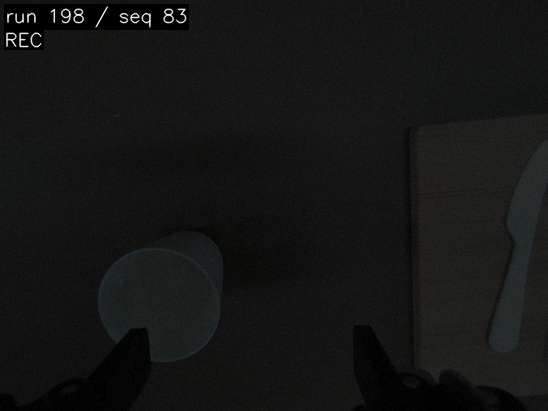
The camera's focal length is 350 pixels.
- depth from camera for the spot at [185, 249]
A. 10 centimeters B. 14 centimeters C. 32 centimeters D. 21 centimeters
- D
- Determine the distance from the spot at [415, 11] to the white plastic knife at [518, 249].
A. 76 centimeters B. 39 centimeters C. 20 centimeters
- C
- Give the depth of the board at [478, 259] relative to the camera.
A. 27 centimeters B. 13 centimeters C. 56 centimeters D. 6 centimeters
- A
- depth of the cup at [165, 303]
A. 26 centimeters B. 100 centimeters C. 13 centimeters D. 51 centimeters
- A
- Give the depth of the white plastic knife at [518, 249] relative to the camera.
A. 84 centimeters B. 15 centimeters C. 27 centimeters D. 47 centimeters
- C
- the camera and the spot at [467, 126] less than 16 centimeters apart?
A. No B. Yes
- A
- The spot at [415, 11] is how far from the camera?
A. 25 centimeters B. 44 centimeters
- A
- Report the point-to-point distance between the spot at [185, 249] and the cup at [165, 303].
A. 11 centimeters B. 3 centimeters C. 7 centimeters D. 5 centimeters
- C
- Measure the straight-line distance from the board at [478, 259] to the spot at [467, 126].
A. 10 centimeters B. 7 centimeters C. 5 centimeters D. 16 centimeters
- A
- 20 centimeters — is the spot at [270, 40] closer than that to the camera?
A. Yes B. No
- B
